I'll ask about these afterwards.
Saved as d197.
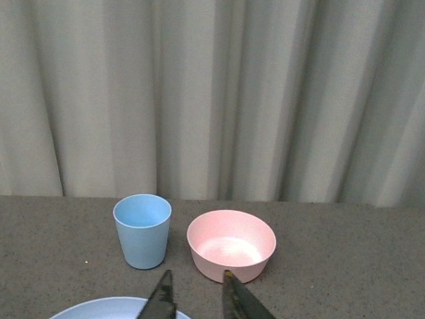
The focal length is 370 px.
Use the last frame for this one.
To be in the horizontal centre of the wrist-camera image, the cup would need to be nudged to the right.
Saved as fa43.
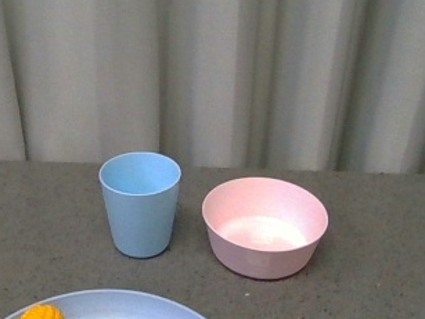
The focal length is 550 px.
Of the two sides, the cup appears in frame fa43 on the left.
